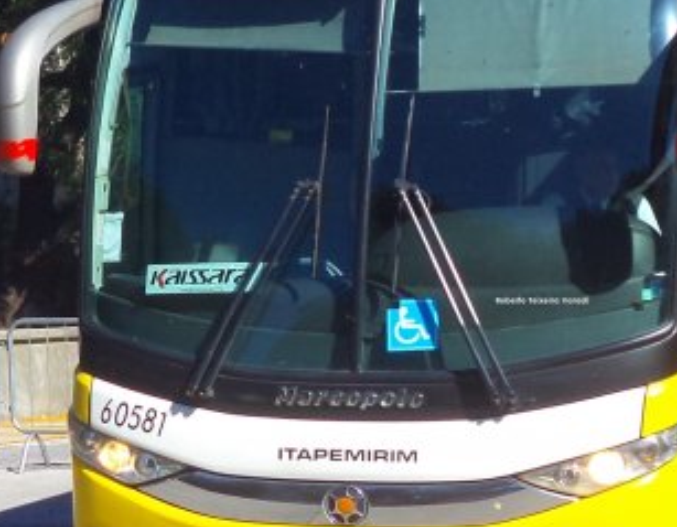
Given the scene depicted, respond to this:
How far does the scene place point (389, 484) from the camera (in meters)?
8.76

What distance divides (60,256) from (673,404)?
88.0ft

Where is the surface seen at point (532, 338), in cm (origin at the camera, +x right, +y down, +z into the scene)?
(79, 31, 874)

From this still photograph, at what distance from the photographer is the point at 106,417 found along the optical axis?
926cm

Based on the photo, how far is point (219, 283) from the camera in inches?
358

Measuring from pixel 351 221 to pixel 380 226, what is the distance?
12cm

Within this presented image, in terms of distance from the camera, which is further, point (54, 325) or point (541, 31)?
point (54, 325)

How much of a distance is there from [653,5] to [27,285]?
25101mm

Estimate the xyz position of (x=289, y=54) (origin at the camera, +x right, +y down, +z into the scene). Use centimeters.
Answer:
(-21, -90, 920)

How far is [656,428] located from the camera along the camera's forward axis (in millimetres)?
8640

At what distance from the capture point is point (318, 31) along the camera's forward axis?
30.1ft

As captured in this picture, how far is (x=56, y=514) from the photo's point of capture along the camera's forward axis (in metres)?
16.2

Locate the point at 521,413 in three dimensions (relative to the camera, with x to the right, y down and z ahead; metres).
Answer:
(0.74, 0.61, 8.68)

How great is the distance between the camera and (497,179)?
889 cm

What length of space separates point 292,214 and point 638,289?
1484mm

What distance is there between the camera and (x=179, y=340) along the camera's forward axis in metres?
9.13

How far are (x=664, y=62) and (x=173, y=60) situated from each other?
214 cm

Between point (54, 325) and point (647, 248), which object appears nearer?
point (647, 248)

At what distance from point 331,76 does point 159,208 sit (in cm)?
95

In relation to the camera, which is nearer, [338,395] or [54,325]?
[338,395]

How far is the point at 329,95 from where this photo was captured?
9115 mm
